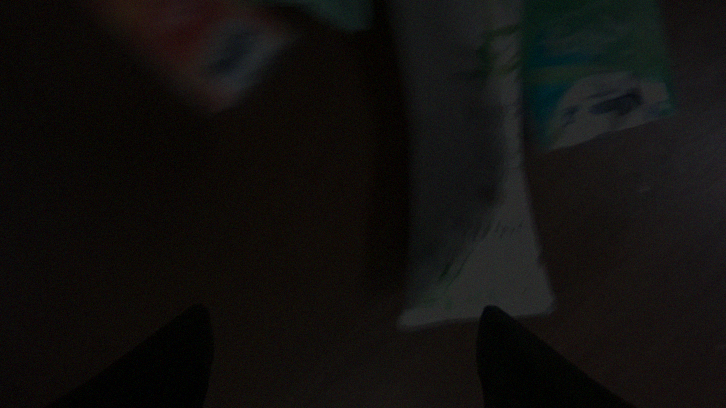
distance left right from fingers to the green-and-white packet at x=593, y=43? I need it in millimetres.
right by 102

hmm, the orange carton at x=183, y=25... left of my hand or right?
left

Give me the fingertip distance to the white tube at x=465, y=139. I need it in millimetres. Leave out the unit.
129

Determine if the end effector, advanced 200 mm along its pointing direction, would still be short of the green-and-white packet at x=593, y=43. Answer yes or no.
No.

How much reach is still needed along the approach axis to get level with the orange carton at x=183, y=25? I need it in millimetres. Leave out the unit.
131

